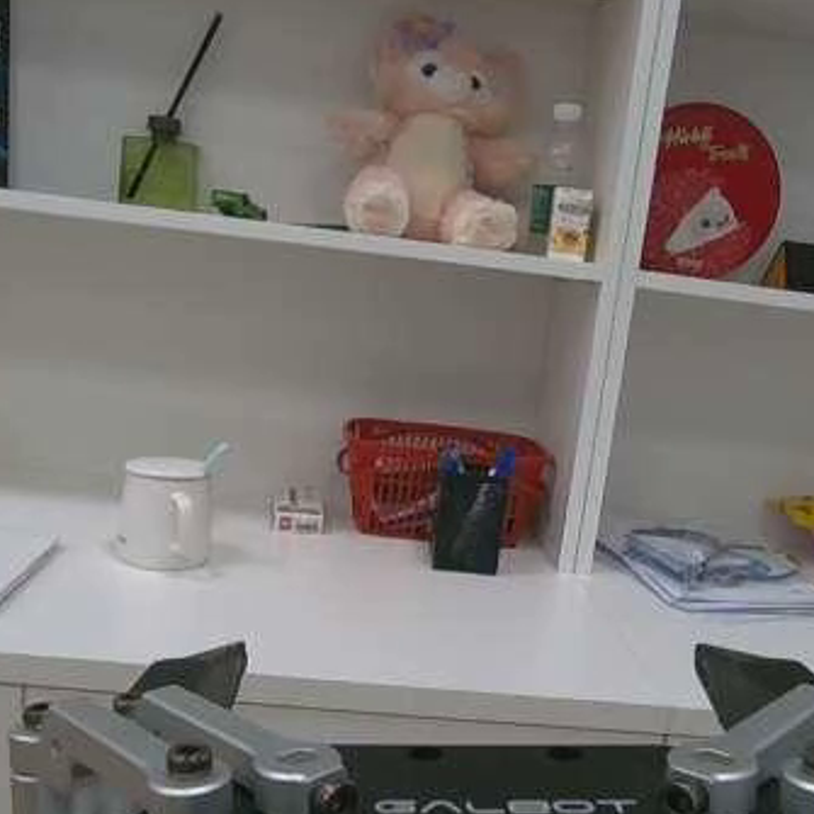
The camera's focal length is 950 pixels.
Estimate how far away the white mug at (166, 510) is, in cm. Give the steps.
True size ≈ 10.8 cm
Edge pixels: (156, 568), (175, 458)
Apparent size = √((175 - 156)² + (568 - 458)²) = 112 px
Distance = focal length · true size / apparent size = 950 · 10.8 / 112 = 91.6 cm
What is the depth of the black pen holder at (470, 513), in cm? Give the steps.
True size ≈ 7.3 cm
Edge pixels: (437, 509), (504, 517)
Apparent size = √((504 - 437)² + (517 - 509)²) = 67 px
Distance = focal length · true size / apparent size = 950 · 7.3 / 67 = 103.5 cm
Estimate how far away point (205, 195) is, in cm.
116.9
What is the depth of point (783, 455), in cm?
132.9
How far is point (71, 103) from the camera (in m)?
1.165
